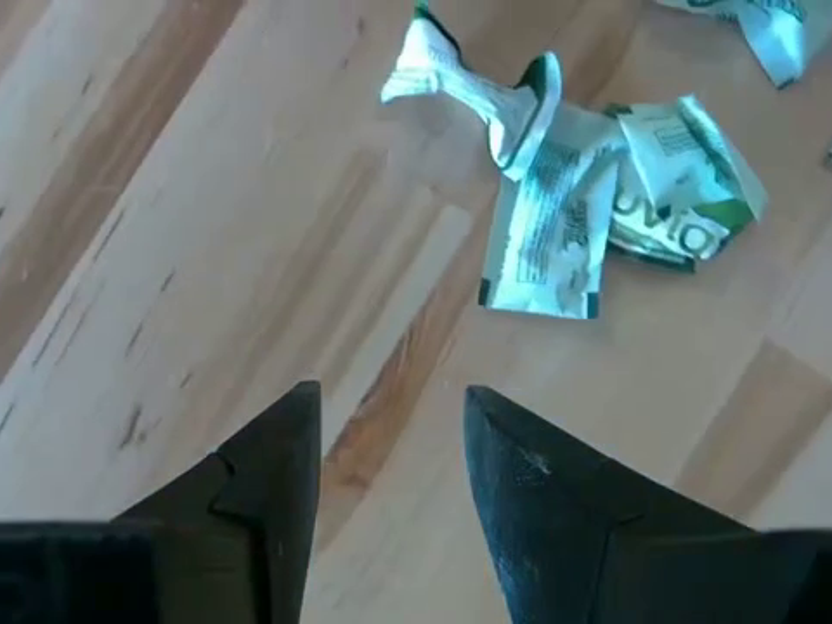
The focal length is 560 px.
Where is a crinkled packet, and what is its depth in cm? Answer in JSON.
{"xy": [689, 196], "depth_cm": 15.5}
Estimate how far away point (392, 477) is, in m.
0.162
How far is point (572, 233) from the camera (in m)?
0.159
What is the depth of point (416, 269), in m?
0.161
